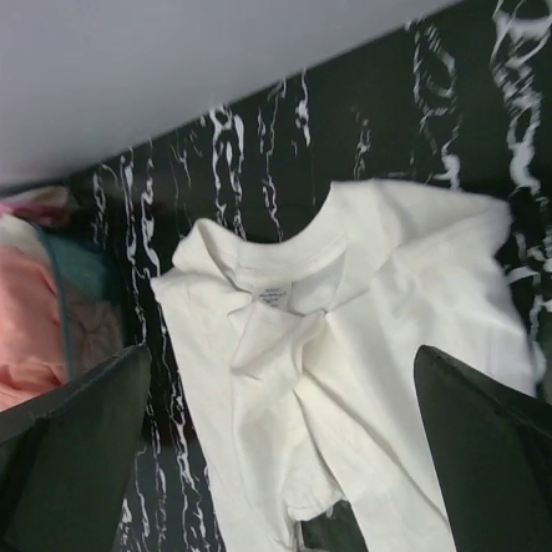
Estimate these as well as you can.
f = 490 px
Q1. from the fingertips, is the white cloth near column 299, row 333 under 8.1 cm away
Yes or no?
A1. No

